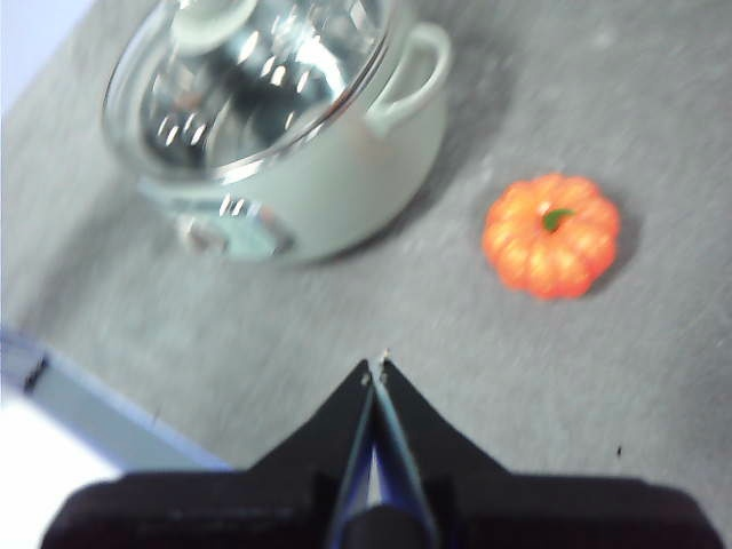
Q: Which side of the image, right or left, is farther from the orange pumpkin?
A: left
Q: From the wrist camera's view, if the gripper slides left, is it moving toward or away from the orange pumpkin?
A: away from
